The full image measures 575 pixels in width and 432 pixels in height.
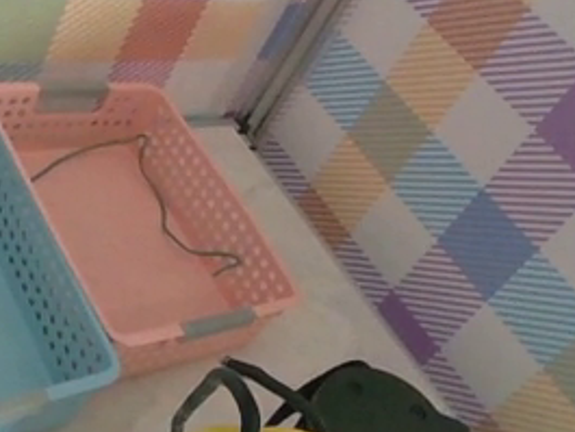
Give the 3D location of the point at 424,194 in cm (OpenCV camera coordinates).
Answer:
(15.5, -2.6, 98.3)

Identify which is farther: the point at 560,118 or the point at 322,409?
the point at 560,118

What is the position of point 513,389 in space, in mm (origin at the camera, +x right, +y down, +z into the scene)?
(239, 184, 935)

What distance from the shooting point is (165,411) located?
2.378 feet

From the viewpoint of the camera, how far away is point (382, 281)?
103.8 cm

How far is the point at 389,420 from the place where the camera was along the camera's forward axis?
329 mm

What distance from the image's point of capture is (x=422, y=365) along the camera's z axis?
1012 mm

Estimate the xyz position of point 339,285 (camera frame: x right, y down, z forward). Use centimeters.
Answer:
(5.7, 7.6, 96.0)

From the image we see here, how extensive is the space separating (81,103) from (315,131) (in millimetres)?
341

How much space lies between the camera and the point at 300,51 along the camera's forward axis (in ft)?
3.443

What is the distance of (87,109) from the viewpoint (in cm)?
85.2

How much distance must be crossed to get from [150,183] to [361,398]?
609 mm

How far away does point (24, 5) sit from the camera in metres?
0.768

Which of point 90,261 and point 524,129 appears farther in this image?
point 524,129

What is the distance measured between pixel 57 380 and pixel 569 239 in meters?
0.514

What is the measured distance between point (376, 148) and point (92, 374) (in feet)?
1.619

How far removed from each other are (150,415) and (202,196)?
23.6cm

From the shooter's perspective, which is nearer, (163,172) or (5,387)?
(5,387)

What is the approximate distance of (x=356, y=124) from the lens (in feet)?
3.396

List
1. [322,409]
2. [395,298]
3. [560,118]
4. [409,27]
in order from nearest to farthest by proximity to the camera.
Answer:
[322,409], [560,118], [409,27], [395,298]

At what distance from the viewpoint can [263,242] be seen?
81.0 cm

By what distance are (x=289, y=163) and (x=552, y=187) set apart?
360 millimetres

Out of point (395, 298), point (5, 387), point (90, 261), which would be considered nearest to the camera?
point (5, 387)
